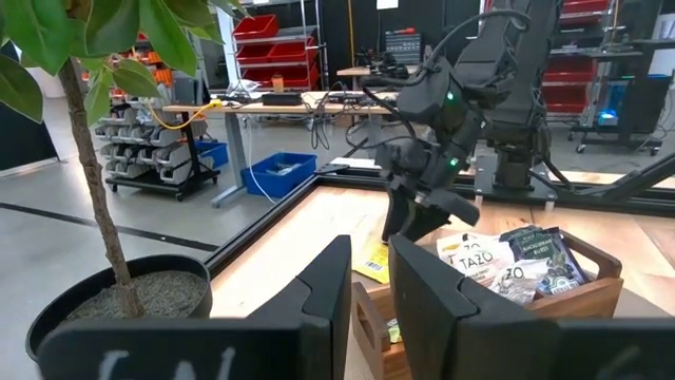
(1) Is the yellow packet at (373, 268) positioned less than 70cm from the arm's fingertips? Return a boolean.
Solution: True
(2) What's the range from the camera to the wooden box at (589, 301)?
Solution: Approx. 30.3cm
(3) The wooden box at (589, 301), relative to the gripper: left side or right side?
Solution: Right
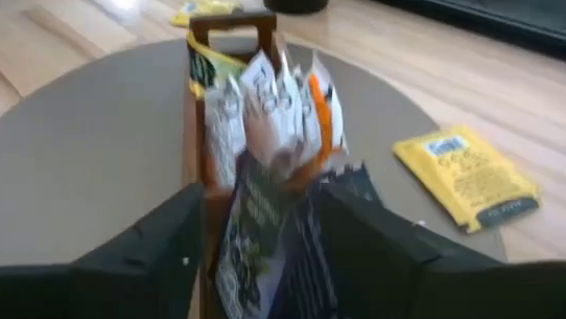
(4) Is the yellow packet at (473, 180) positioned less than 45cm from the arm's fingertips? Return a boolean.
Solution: True
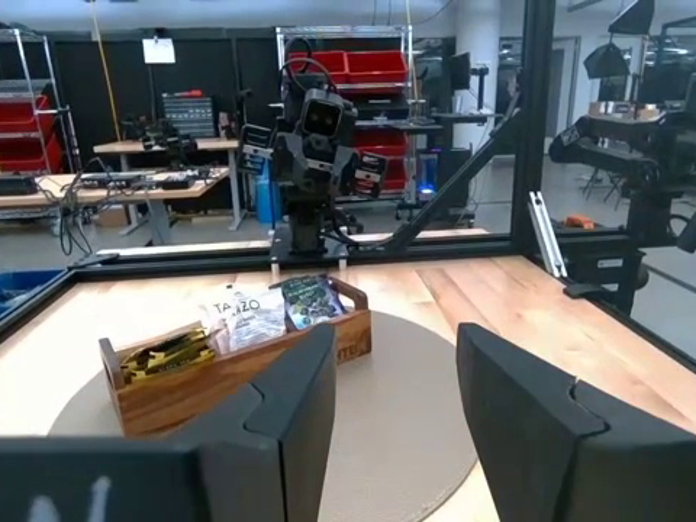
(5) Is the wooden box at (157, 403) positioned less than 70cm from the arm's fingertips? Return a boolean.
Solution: True
